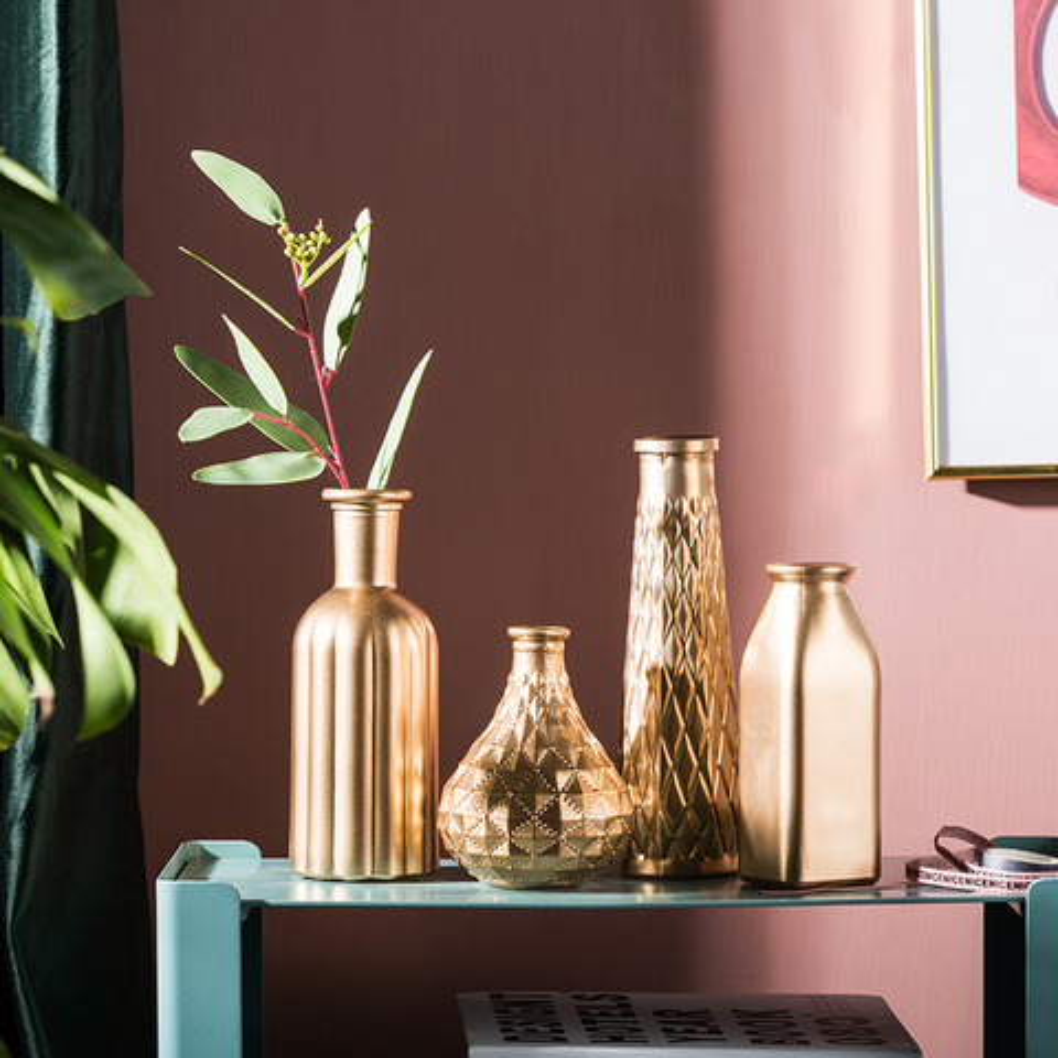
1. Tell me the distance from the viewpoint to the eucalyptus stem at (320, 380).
1.081 m
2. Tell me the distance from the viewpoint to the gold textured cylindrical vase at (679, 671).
1.070 m
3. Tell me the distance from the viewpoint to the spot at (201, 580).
1.230 m
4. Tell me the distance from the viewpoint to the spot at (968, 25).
1.221 m
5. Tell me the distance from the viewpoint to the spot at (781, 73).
1.236 m
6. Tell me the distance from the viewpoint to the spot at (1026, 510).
1.243 m
